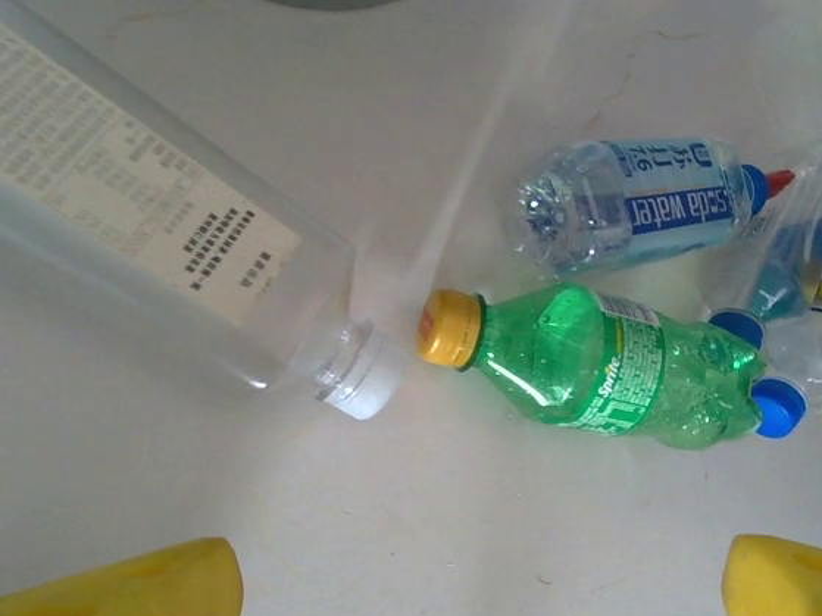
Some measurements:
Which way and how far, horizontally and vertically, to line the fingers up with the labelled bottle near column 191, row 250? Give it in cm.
The lateral and vertical move bringing the gripper in line with the labelled bottle near column 191, row 250 is 7.5 cm to the left and 3.1 cm up.

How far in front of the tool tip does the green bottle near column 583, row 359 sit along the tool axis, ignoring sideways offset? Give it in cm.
Measured along the approach axis, the fingertips are short of the green bottle near column 583, row 359 by 13.2 cm.

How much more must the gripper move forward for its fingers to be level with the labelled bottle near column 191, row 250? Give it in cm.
The approach-axis offset between the TCP and the labelled bottle near column 191, row 250 is 7.7 cm.

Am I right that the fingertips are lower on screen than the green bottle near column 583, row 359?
Yes.

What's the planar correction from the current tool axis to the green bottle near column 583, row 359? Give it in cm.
The in-plane displacement from the gripper axis to the green bottle near column 583, row 359 amounts to 4.1 cm to the right and 2.8 cm down.

